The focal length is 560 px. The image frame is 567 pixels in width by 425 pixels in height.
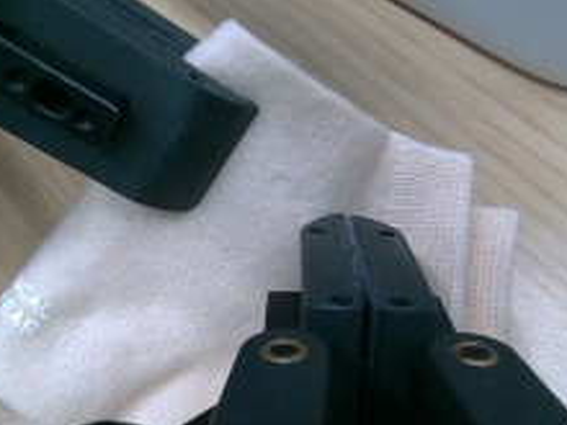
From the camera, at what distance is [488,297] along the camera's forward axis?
0.099 m

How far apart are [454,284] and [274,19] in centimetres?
10.9

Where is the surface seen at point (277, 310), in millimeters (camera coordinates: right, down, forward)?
(-1, 15, 84)

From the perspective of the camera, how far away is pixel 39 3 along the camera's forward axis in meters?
0.082

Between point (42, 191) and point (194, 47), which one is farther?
point (42, 191)

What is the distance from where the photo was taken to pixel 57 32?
0.273 feet

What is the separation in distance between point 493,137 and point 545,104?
0.057ft

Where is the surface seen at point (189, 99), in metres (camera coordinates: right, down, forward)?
(-0.013, -0.016, 0.080)

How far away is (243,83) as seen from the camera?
90 millimetres

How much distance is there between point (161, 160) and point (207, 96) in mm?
16

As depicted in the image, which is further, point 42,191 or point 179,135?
point 42,191

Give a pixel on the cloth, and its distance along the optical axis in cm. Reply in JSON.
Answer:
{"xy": [271, 233], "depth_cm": 9.8}

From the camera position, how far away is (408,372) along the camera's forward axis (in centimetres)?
7.3

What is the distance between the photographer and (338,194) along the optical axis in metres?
0.103

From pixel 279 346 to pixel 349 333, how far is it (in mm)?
10

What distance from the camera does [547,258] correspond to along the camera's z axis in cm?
12.3

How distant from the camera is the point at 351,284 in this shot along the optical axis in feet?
0.259

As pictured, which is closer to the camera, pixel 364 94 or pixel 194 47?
pixel 194 47
